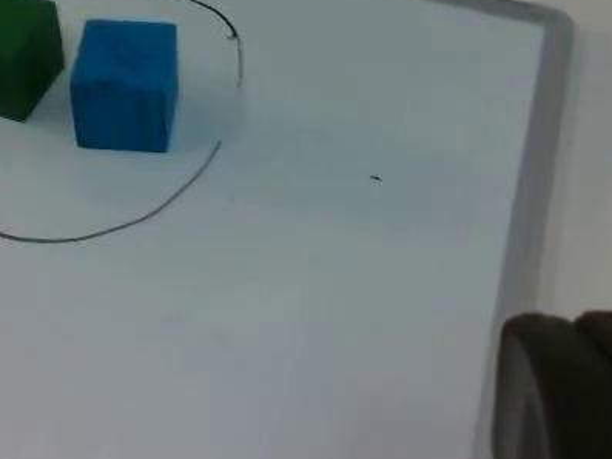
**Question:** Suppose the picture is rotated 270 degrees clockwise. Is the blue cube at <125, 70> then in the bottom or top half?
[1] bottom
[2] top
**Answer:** 1

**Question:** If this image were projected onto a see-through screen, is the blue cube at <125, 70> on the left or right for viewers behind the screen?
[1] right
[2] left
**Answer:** 1

